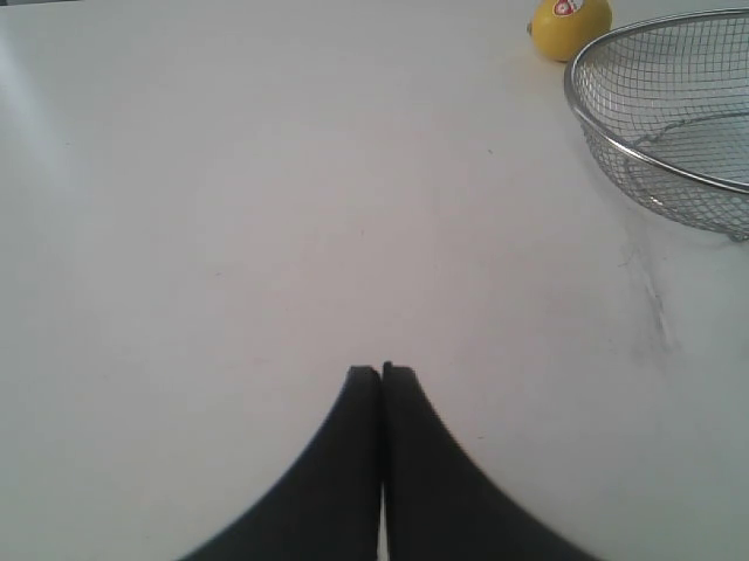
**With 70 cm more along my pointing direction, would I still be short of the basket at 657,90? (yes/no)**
No

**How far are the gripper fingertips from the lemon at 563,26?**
42.5 cm

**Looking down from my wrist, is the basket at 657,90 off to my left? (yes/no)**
No

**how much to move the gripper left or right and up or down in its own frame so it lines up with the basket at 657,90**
19.1 cm to the right and 3.8 cm up

